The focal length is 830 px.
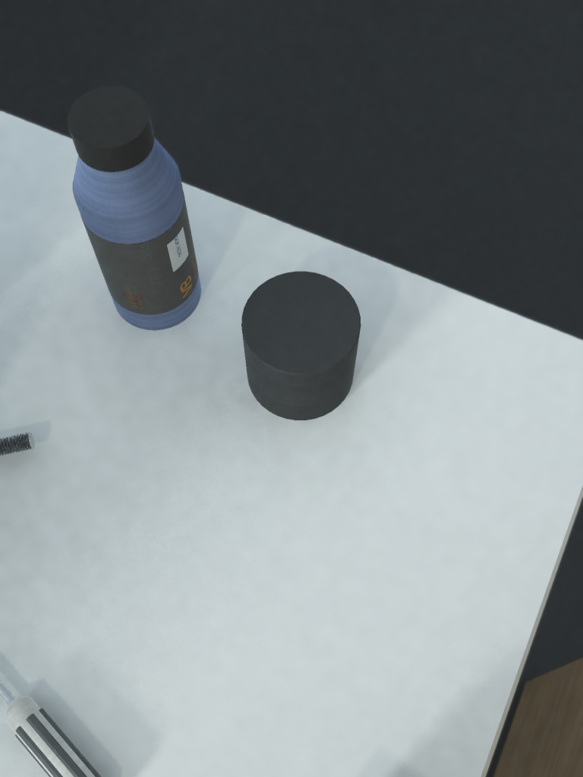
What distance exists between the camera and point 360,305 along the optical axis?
1.350 feet

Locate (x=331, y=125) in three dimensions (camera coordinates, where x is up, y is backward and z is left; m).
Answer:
(0.489, -1.545, -0.074)

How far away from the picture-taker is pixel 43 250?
42.6 cm

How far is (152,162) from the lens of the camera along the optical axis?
0.320 metres

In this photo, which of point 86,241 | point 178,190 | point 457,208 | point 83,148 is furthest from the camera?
point 457,208

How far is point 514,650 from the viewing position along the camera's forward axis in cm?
34.1

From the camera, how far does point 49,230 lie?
0.431 meters

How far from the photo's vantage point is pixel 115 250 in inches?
13.61

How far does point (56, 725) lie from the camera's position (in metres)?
0.322

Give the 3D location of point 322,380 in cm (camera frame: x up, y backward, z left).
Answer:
(0.3, -35.0, -1.3)

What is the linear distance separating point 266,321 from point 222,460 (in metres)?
0.069

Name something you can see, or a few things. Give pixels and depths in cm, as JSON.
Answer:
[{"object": "cylinder", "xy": [300, 344], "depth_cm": 34.7}]

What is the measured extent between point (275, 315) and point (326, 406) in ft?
0.168

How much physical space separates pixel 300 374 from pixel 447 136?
1308mm

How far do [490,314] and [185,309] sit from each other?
0.489 ft

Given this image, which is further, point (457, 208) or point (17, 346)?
point (457, 208)

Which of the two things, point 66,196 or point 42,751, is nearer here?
point 42,751

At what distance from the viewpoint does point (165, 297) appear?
1.254 ft
